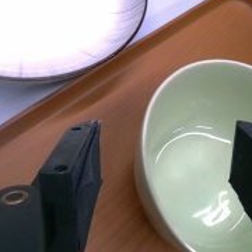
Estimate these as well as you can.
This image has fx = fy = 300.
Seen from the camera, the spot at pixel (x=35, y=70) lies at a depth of 0.203 metres.
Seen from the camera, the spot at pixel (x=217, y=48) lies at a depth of 0.273 metres.
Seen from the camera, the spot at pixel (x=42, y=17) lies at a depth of 0.229 metres.
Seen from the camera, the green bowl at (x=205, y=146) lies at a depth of 0.217 metres.
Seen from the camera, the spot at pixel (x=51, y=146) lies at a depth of 0.197 metres.
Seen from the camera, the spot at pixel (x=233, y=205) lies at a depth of 0.210 metres.
